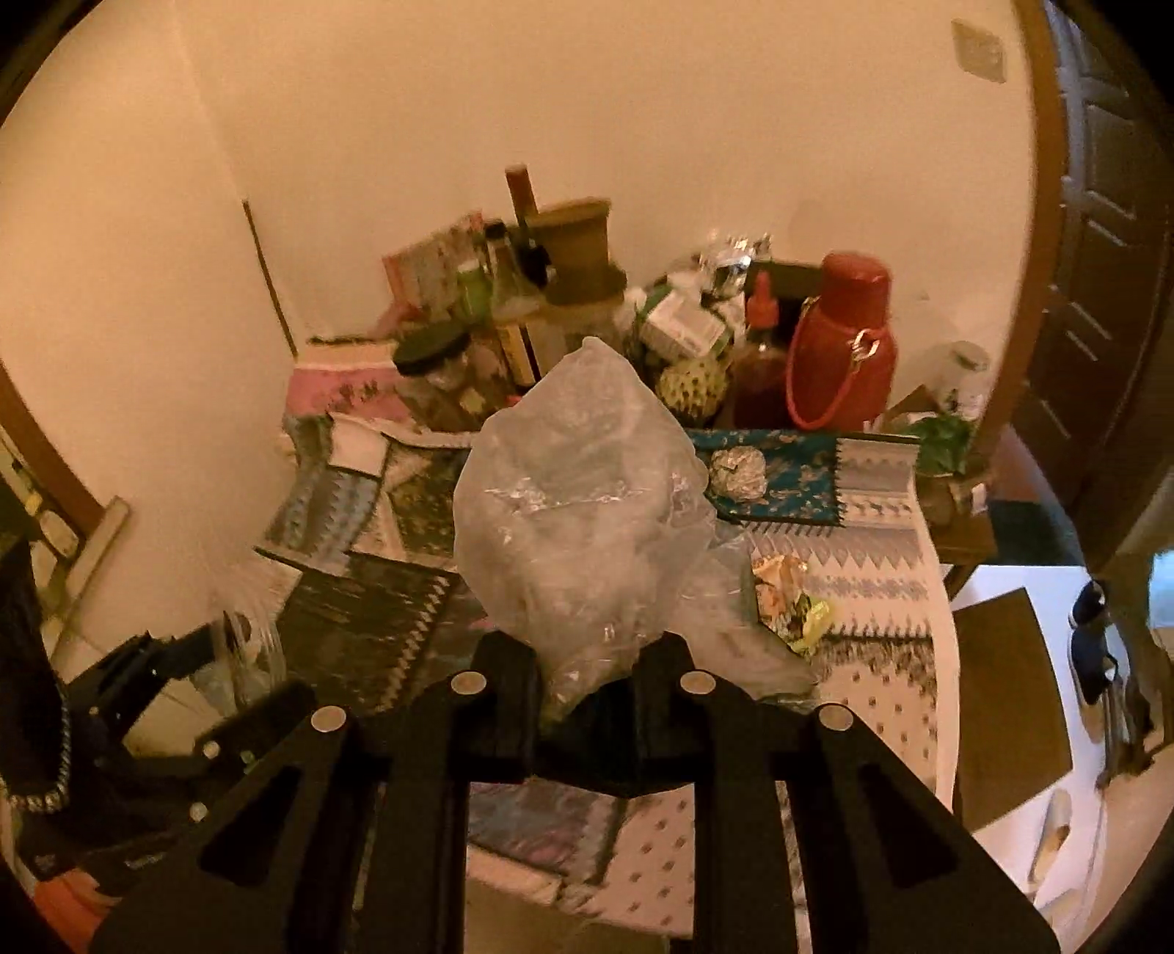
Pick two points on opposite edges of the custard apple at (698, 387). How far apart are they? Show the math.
True size ≈ 6.6 cm
Edge pixels: (672, 364), (719, 407)
Apparent size = √((719 - 672)² + (407 - 364)²) = 64 px
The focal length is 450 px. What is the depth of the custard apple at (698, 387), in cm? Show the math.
Depth = focal length × true size / apparent size = 450 × 6.6 / 64 = 46.4 cm
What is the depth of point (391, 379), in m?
0.56
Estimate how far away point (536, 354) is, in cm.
48.7
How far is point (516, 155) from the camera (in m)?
0.54
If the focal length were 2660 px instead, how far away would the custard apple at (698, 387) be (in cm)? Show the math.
Depth = focal length × true size / apparent size = 2660 × 6.6 / 64 = 274.3 cm
